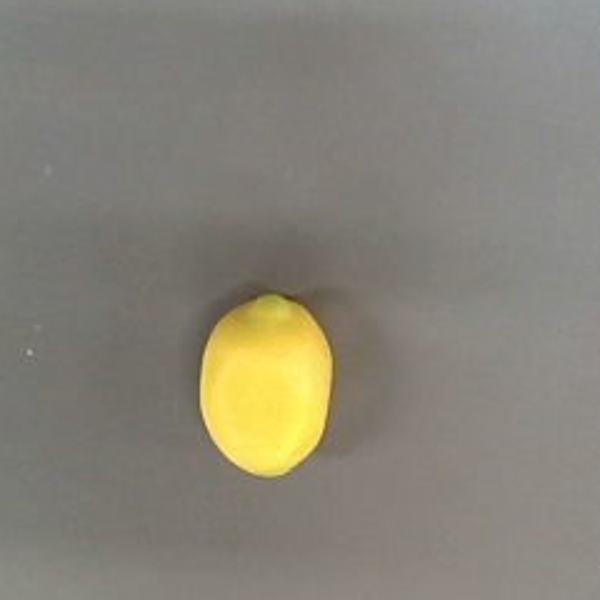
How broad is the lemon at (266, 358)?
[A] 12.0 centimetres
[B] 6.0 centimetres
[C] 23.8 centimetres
[B] 6.0 centimetres
